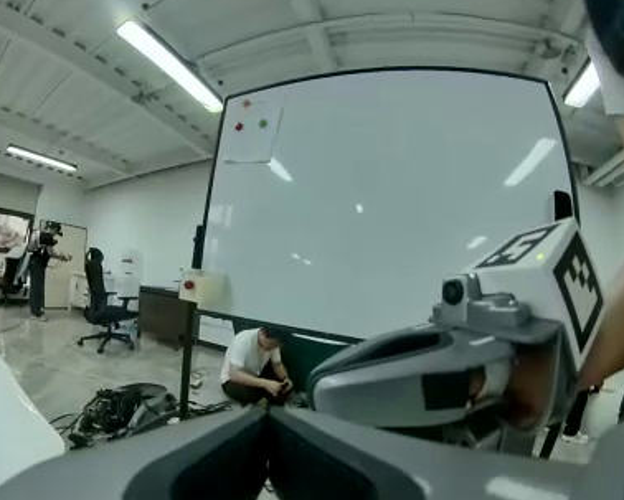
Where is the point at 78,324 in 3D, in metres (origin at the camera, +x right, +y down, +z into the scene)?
(-3.582, 1.028, 2.719)

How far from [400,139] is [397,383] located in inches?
29.50

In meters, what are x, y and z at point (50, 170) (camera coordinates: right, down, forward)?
(-4.949, -1.839, 3.299)

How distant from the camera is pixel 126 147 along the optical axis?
3.236 metres

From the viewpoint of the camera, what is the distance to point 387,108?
0.740 meters

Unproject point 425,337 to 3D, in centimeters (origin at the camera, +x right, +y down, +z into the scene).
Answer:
(8.1, 5.9, 16.4)

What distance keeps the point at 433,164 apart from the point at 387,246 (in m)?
0.269

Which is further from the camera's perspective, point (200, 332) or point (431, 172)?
point (200, 332)

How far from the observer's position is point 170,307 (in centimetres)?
276.5

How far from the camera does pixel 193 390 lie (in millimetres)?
1693

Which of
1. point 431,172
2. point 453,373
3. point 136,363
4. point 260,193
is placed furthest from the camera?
point 136,363

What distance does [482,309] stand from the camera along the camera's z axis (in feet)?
0.488

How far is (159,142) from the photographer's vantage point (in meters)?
3.221

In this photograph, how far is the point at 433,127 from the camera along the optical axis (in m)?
0.695

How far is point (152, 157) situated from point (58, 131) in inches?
61.09

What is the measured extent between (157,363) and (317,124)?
2.596m

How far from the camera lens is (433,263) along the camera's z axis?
2.075ft

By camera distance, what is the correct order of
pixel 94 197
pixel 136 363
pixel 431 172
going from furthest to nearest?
pixel 94 197 > pixel 136 363 > pixel 431 172

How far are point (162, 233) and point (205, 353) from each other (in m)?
2.015

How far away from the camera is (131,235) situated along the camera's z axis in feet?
11.774

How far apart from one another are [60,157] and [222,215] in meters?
4.689

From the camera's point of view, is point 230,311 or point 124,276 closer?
point 230,311

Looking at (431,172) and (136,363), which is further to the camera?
(136,363)
